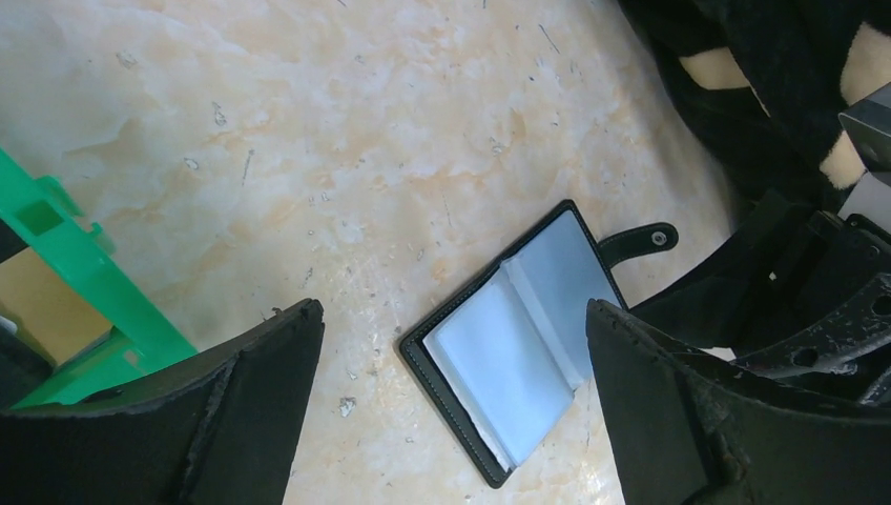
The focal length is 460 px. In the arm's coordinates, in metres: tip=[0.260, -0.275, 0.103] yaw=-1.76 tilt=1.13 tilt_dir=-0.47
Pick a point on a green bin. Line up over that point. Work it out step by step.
Green bin: at (95, 284)
Where the gripper would land: (361, 320)
Error right in the picture ≈ -0.098 m
Error up in the picture ≈ 0.005 m
Picture right, in the arm's axes = (cos(yaw), sin(yaw)) = (cos(-1.76), sin(-1.76)) = (-0.188, -0.982)
Picture up, in the arm's axes = (-sin(yaw), cos(yaw)) = (0.982, -0.188)
Move = error right · picture right + error up · picture up = -0.098 · (-0.188, -0.982) + 0.005 · (0.982, -0.188) = (0.023, 0.095) m
Goal = tip + move = (0.260, -0.275) + (0.023, 0.095) = (0.283, -0.180) m
Length of the move = √(0.023² + 0.095²) = 0.098 m
Lined up already (within 0.02 m)? 0.098 ≥ 0.02, so no
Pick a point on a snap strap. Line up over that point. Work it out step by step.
Snap strap: at (641, 240)
Where the gripper would land: (361, 320)
Error right in the picture ≈ 0.189 m
Error up in the picture ≈ 0.057 m
Picture right, in the arm's axes = (cos(yaw), sin(yaw)) = (cos(-1.76), sin(-1.76)) = (-0.188, -0.982)
Picture up, in the arm's axes = (-sin(yaw), cos(yaw)) = (0.982, -0.188)
Move = error right · picture right + error up · picture up = 0.189 · (-0.188, -0.982) + 0.057 · (0.982, -0.188) = (0.020, -0.196) m
Goal = tip + move = (0.260, -0.275) + (0.020, -0.196) = (0.280, -0.471) m
Length of the move = √(0.020² + (-0.196)²) = 0.197 m
Lined up already (within 0.02 m)? 0.197 ≥ 0.02, so no
